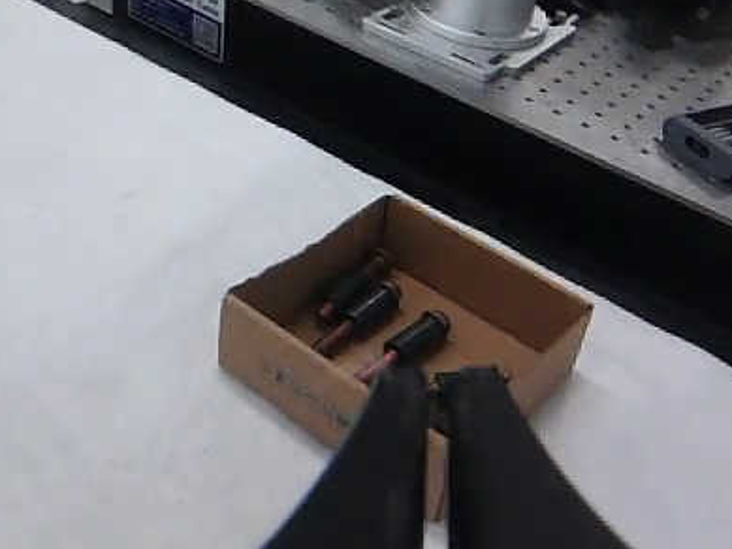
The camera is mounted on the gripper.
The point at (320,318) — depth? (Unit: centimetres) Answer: roughly 55.2 centimetres
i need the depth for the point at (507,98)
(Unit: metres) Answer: roughly 0.693 metres
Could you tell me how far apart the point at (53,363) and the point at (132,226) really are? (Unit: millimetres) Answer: roughly 123 millimetres
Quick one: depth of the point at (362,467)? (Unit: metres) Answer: roughly 0.091 metres
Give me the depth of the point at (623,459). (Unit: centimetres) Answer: roughly 50.5 centimetres
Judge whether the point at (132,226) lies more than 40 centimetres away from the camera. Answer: yes
